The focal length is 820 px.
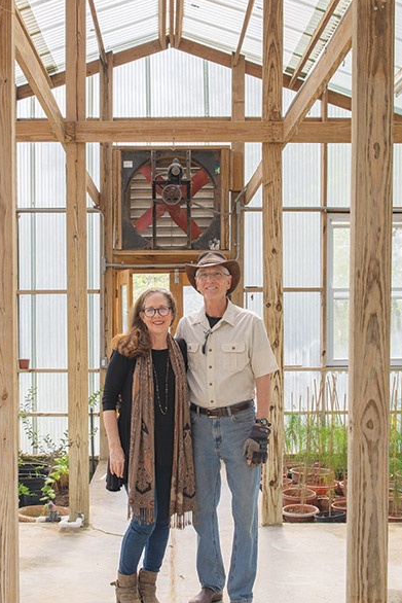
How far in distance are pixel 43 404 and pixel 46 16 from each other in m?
4.38

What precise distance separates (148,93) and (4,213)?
7107 millimetres

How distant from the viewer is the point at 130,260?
953 centimetres

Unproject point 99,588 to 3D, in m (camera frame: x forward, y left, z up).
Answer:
(4.27, 0.52, -1.47)

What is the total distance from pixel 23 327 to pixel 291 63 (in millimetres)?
4415

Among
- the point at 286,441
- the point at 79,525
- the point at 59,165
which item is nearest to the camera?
the point at 79,525

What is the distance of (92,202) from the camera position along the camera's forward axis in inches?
373

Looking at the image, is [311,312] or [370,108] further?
[311,312]

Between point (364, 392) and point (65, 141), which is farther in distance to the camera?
point (65, 141)

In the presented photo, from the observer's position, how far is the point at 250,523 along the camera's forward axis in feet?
12.5

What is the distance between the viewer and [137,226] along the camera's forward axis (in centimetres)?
941

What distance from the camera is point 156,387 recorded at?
372 cm

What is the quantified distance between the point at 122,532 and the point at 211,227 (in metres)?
4.66

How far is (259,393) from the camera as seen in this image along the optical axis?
381cm

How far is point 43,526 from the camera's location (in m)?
5.52

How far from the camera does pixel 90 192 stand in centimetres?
804

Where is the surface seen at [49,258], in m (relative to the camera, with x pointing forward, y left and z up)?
(9.60, 1.79, 0.50)

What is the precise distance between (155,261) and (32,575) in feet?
17.9

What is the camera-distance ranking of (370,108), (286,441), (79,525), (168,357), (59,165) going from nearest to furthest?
(370,108), (168,357), (79,525), (286,441), (59,165)

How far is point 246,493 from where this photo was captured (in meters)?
3.80

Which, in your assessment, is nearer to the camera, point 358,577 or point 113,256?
point 358,577

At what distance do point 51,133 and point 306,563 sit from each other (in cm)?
326

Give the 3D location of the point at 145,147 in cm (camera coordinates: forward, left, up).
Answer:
(944, 65, 179)
